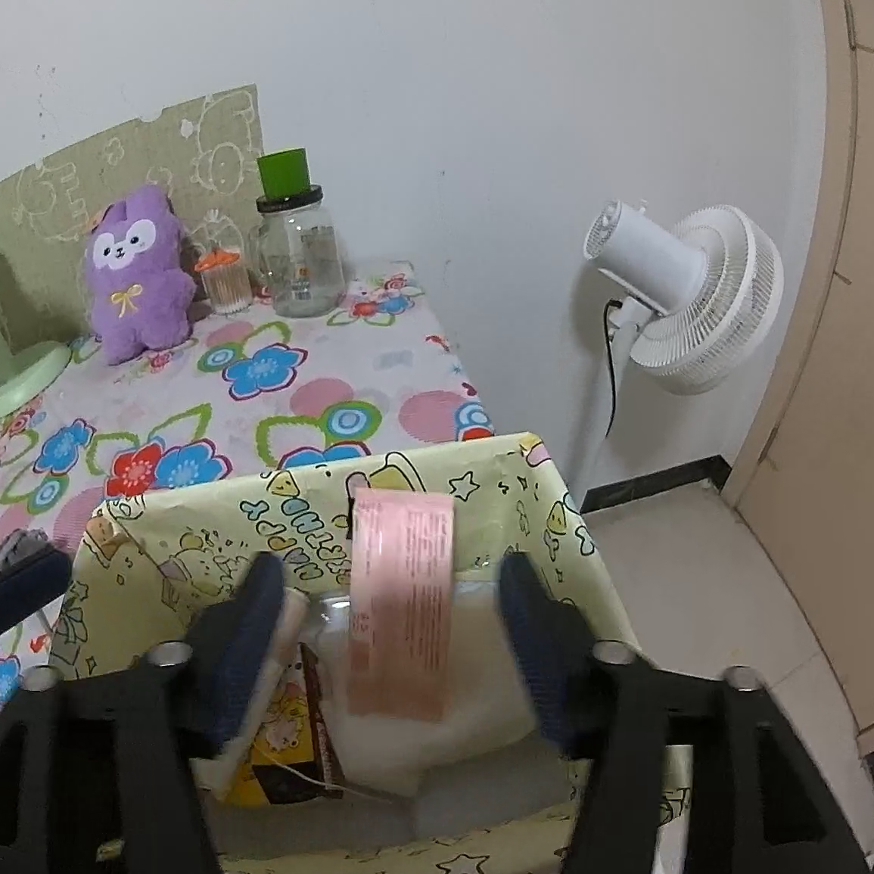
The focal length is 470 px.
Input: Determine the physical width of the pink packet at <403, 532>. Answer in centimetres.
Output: In reality, the pink packet at <403, 532> is 3.8 cm wide.
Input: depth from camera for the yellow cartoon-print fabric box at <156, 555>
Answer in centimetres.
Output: The z-distance from the camera to the yellow cartoon-print fabric box at <156, 555> is 19.3 cm.
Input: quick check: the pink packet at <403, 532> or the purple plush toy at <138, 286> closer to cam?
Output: When the pink packet at <403, 532> and the purple plush toy at <138, 286> are compared by distance to the camera, the closer is the pink packet.
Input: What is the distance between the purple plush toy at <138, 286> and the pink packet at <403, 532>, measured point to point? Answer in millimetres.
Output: The 3D distance between the purple plush toy at <138, 286> and the pink packet at <403, 532> comes to 458 mm.
